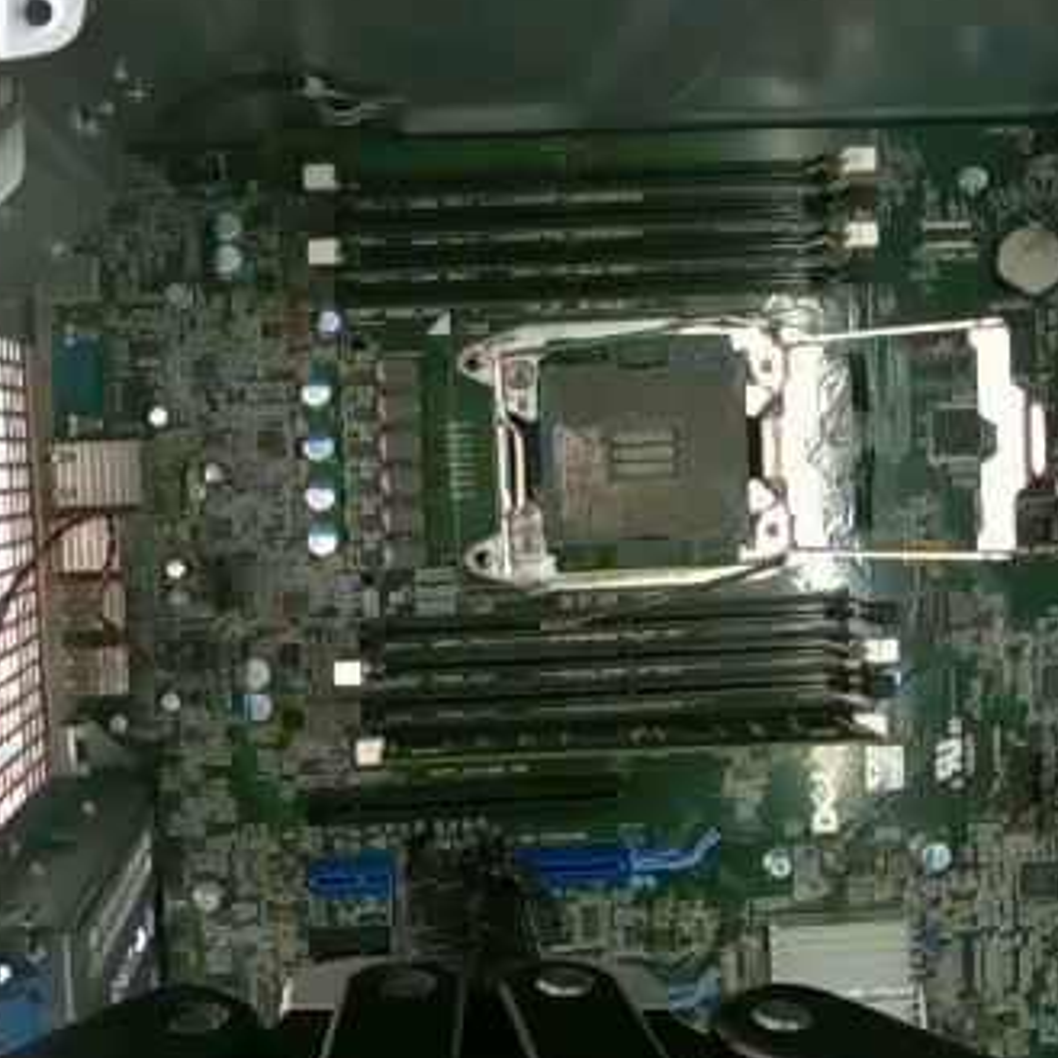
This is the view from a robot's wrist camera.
Is a finger opening of 0.033 meters wide enough for the square processor socket @ column 644, row 416? (Y/N)
N
To move the square processor socket @ column 644, row 416 onto the spot where the motherboard @ column 628, row 506 is, which way and how far in camera left/right, up/down and forward/back?
0.004 meters to the left, 0.025 meters down and 0.001 meters forward
